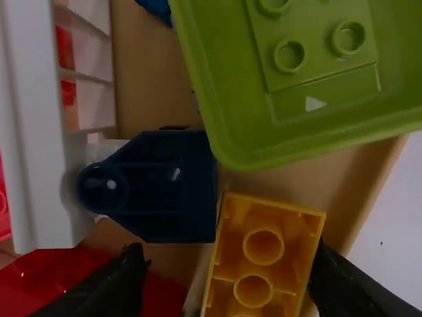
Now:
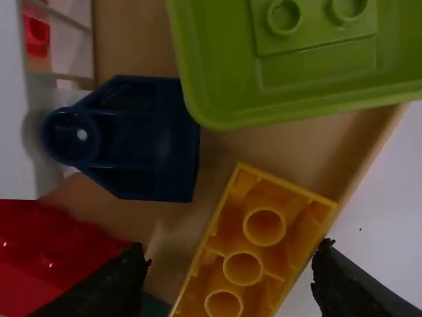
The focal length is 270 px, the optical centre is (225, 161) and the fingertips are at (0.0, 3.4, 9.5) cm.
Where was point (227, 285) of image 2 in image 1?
[242, 310]
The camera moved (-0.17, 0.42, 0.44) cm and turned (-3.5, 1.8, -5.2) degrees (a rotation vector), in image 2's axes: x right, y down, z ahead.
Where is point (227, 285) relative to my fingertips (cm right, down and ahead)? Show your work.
In image 1: (242, 310)
Lens distortion: small
Without the rotation = (242, 310) rotated by (3.5, -1.8, 5.2) degrees = (221, 290)
Shift in x = 221 - 227 = -6 px, too small to triangulate
Depth by eye ~ 8.6 cm
Right of the camera = (x - centre x) * depth / focal length = (227 - 225) * 8.6 / 270 = 0.1 cm
Down from the camera = (y - centre y) * depth / focal length = (285 - 161) * 8.6 / 270 = 3.9 cm
Offset = (right, down, depth) - fingertips = (0.1, 3.9, 8.6) - (0.0, 3.4, 9.5) = (0.1, 0.5, -0.9) cm
Between the fingers? yes
